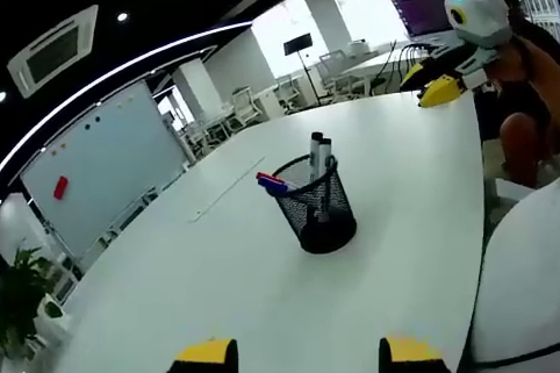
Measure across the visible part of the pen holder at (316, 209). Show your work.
Real size: about 12.7 cm
Edge pixels: (291, 160), (344, 244)
Size in the image = sqrt((344 - 291)^2 + (244 - 160)^2) = 99 px
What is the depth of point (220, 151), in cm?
107.1
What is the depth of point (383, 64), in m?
1.926
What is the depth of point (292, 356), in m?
0.213
